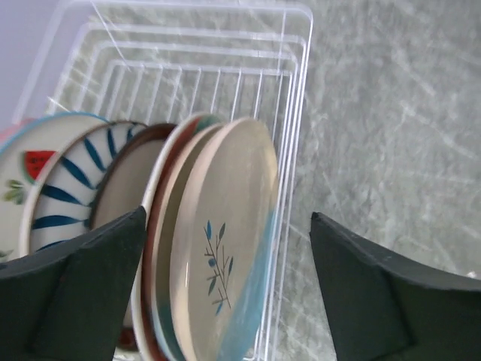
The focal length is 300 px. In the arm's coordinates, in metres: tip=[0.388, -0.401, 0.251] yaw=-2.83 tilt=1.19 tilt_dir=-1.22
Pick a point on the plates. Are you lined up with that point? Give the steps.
Plates: pixel (219, 248)
Where the gripper would land if lowered vertically: (245, 242)
Offset right in the image: about -0.016 m
Offset up in the image: about -0.010 m
Image right, in the arm's axes = (cos(yaw), sin(yaw)) = (cos(-2.83), sin(-2.83)) = (-0.952, -0.307)
Image up, in the arm's axes = (-sin(yaw), cos(yaw)) = (0.307, -0.952)
Move = offset right * image right + offset up * image up = -0.016 * (-0.952, -0.307) + (-0.010) * (0.307, -0.952) = (0.012, 0.014) m
Target = tip + move = (0.388, -0.401) + (0.012, 0.014) = (0.400, -0.387) m
Length of the move = sqrt(0.012^2 + 0.014^2) = 0.018 m
Lined up (within 0.02 m)? 0.018 < 0.02, so yes
